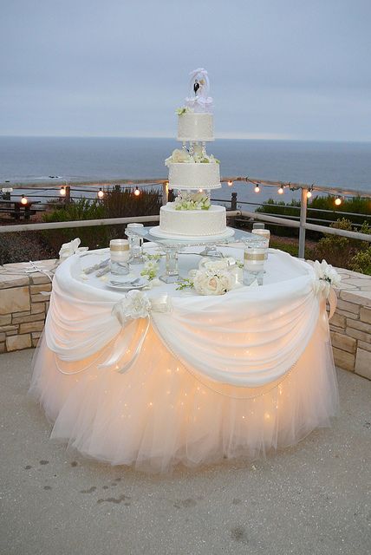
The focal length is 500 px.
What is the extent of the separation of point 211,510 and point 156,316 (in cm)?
98

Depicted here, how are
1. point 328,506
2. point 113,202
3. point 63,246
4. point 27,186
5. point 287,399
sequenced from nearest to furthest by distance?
point 328,506 → point 287,399 → point 63,246 → point 27,186 → point 113,202

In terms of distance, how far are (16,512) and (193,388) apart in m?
1.04

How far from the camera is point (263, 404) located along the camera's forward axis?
2.81 m

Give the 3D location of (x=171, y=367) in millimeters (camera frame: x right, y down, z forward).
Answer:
(-76, 474, 2641)

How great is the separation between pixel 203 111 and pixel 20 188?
8.85 feet

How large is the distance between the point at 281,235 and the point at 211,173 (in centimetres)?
948

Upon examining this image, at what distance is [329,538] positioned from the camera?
2.25 meters

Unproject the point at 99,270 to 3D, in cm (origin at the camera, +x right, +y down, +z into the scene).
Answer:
(-57, -4, 328)

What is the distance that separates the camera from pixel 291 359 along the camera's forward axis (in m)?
2.81

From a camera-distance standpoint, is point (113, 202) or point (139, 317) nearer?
point (139, 317)

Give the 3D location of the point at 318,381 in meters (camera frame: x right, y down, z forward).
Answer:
(0.83, 0.65, 3.13)

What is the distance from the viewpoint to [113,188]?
686cm

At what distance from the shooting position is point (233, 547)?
7.20ft

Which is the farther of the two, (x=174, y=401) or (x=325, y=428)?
(x=325, y=428)

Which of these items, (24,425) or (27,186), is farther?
(27,186)

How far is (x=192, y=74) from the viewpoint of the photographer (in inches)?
135

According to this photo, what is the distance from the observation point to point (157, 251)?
3.88 m

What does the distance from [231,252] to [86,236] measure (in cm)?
317

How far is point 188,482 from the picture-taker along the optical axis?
2.63 metres

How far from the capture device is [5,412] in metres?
3.33

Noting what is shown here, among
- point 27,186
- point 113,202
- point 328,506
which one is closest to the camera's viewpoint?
point 328,506

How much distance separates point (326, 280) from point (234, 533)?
1.53 metres
